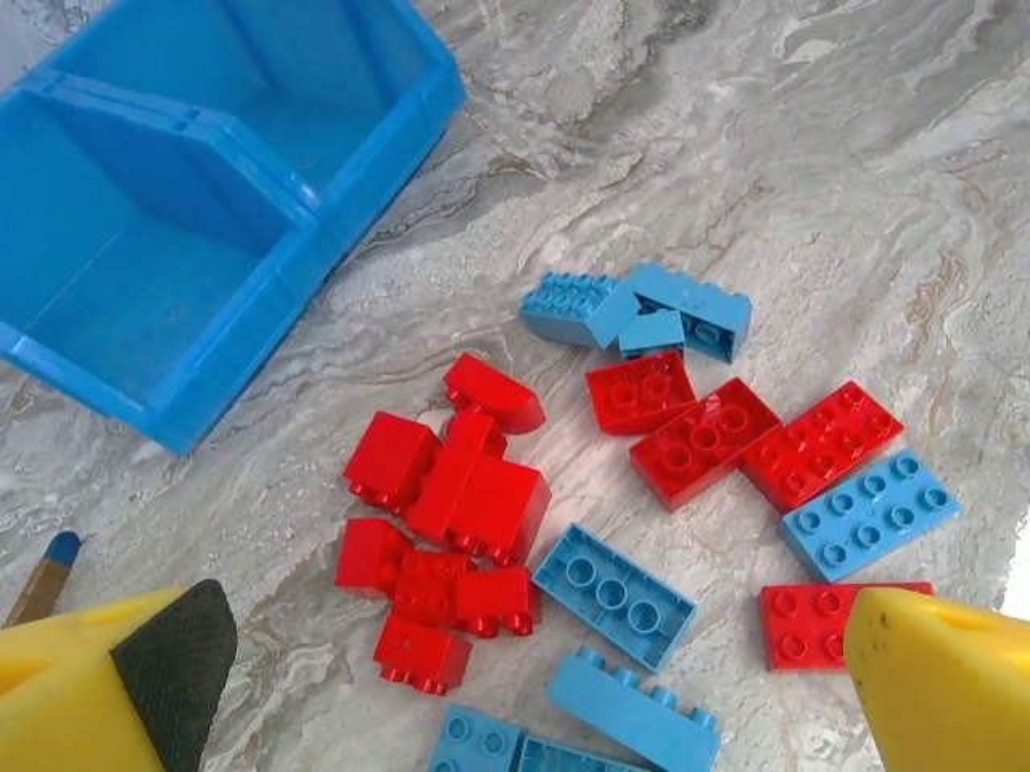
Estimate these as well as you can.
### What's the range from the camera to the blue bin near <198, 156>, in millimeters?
353mm

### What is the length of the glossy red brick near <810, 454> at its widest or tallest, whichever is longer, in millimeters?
67mm

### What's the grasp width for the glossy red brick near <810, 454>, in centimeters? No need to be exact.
3cm

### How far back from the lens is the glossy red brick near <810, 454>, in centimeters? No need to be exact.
28cm

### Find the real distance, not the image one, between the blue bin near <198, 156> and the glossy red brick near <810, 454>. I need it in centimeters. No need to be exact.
36cm

